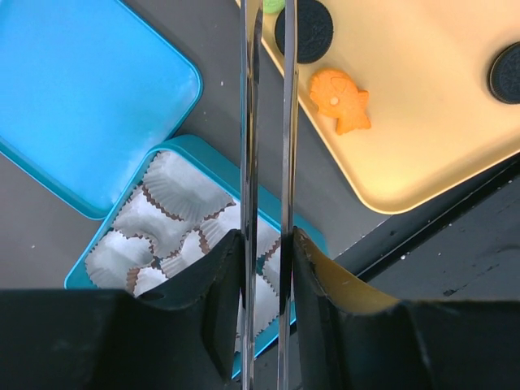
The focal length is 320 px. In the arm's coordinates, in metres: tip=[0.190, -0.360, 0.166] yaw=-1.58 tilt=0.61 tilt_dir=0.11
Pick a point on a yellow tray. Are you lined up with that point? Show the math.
Yellow tray: at (421, 54)
Going straight down, the gripper lands at: (281, 172)
Error right in the image ≈ 0.111 m
Error up in the image ≈ 0.099 m
Image right, in the arm's axes = (cos(yaw), sin(yaw)) = (cos(-1.58), sin(-1.58)) = (-0.009, -1.000)
Image up, in the arm's axes = (-sin(yaw), cos(yaw)) = (1.000, -0.009)
Move = error right × image right + error up × image up = 0.111 × (-0.009, -1.000) + 0.099 × (1.000, -0.009) = (0.098, -0.112) m
Goal = tip + move = (0.190, -0.360) + (0.098, -0.112) = (0.288, -0.472) m
Distance to move = √(0.098² + (-0.112)²) = 0.149 m
Lined up (within 0.02 m)? 0.149 ≥ 0.02, so no
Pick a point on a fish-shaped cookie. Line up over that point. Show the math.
Fish-shaped cookie: at (335, 93)
Going straight down, the gripper lands at: (281, 172)
Error right in the image ≈ 0.043 m
Error up in the image ≈ 0.069 m
Image right, in the arm's axes = (cos(yaw), sin(yaw)) = (cos(-1.58), sin(-1.58)) = (-0.009, -1.000)
Image up, in the arm's axes = (-sin(yaw), cos(yaw)) = (1.000, -0.009)
Move = error right × image right + error up × image up = 0.043 × (-0.009, -1.000) + 0.069 × (1.000, -0.009) = (0.069, -0.044) m
Goal = tip + move = (0.190, -0.360) + (0.069, -0.044) = (0.259, -0.404) m
Distance to move = √(0.069² + (-0.044)²) = 0.082 m
Lined up before the move (within 0.02 m)? 0.082 ≥ 0.02, so no
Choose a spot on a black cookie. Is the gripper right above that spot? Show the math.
Black cookie: at (504, 72)
Going straight down, the gripper lands at: (281, 172)
Error right in the image ≈ 0.170 m
Error up in the image ≈ 0.084 m
Image right, in the arm's axes = (cos(yaw), sin(yaw)) = (cos(-1.58), sin(-1.58)) = (-0.009, -1.000)
Image up, in the arm's axes = (-sin(yaw), cos(yaw)) = (1.000, -0.009)
Move = error right × image right + error up × image up = 0.170 × (-0.009, -1.000) + 0.084 × (1.000, -0.009) = (0.082, -0.171) m
Goal = tip + move = (0.190, -0.360) + (0.082, -0.171) = (0.272, -0.531) m
Distance to move = √(0.082² + (-0.171)²) = 0.190 m
Lined up (within 0.02 m)? 0.190 ≥ 0.02, so no
